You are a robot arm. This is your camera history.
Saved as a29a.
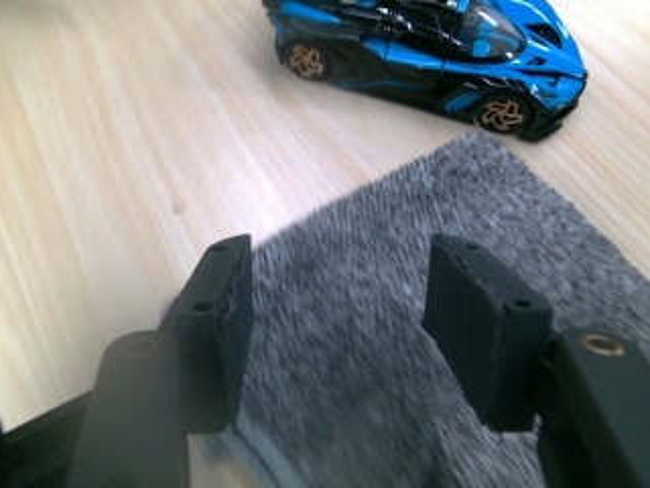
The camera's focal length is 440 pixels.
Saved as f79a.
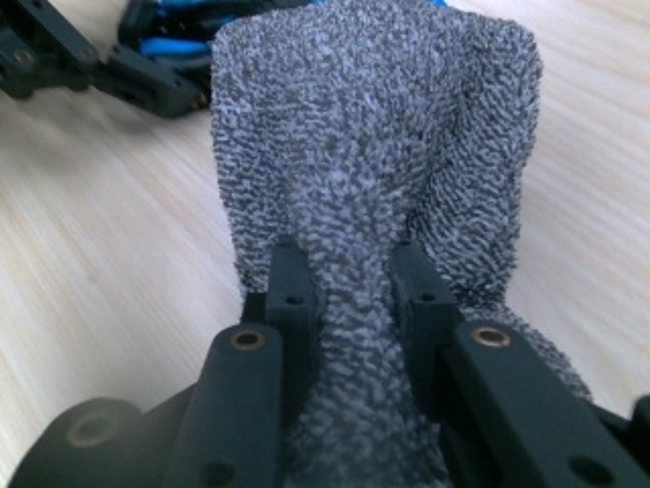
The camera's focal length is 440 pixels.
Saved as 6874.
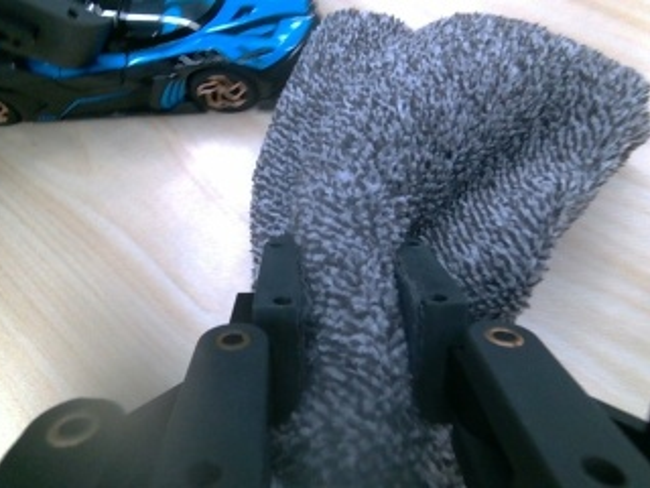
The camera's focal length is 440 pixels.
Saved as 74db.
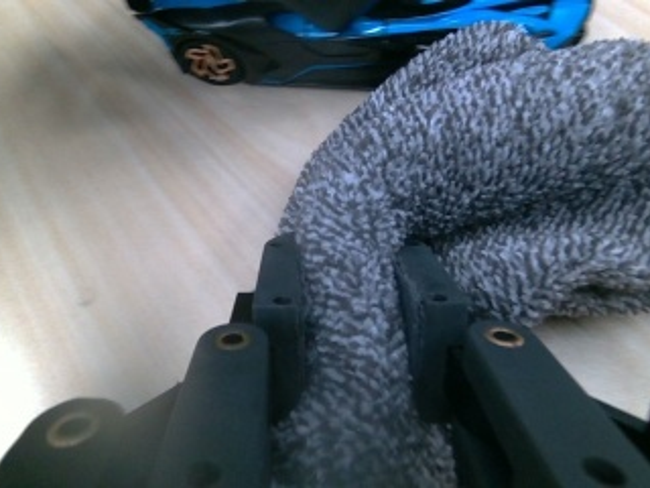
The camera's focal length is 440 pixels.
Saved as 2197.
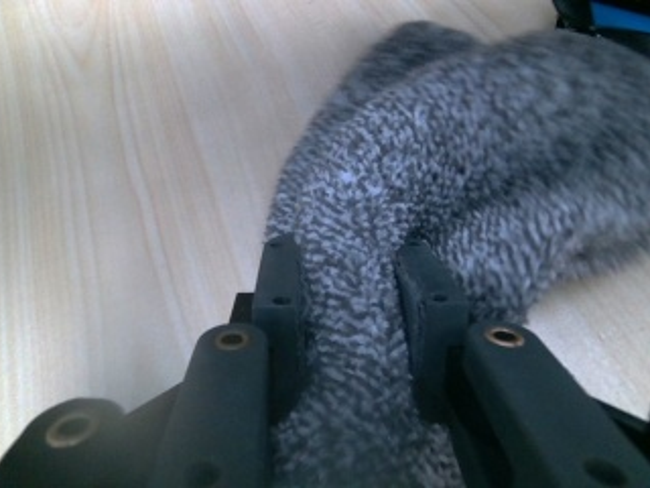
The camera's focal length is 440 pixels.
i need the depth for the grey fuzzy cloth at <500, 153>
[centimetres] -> 9.2
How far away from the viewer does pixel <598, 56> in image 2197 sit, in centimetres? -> 9.7
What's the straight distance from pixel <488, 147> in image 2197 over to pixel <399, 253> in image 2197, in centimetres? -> 2.9
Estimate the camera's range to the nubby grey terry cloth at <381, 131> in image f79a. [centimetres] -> 10.6
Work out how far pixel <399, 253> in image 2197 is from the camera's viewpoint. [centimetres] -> 8.9
